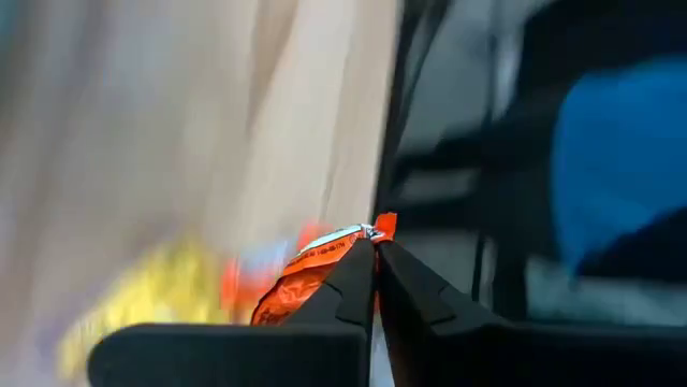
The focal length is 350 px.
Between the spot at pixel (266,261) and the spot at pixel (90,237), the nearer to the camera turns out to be the spot at pixel (90,237).
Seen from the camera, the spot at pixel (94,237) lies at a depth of 19 cm.
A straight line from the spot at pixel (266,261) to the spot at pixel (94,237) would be 10 cm long.
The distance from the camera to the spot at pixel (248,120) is 25 cm.
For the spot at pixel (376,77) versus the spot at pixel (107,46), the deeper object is the spot at pixel (376,77).
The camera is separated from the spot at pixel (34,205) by 17 cm.
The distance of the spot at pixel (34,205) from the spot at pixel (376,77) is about 27 cm.
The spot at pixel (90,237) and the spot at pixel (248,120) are 12 cm apart.
